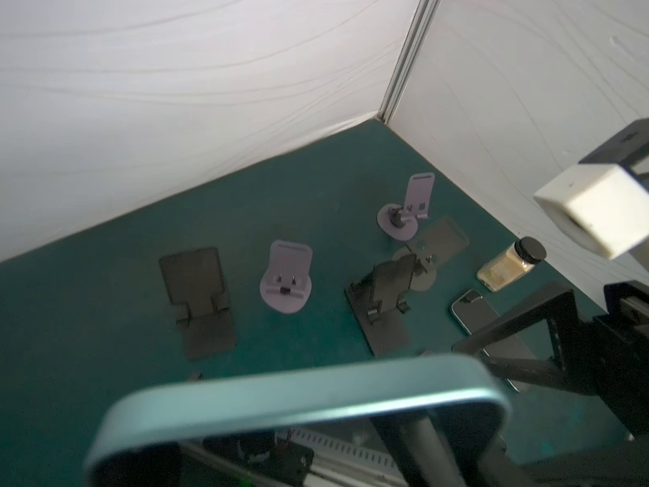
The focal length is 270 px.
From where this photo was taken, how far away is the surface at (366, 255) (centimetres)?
approx. 52.1 cm
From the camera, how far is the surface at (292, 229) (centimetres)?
approx. 52.1 cm
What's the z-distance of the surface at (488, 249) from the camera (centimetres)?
approx. 58.5 cm
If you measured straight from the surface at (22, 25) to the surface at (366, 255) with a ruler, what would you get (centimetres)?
approx. 52.6 cm
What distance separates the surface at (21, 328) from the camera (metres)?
approx. 0.349 m
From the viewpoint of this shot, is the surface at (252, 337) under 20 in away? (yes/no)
yes
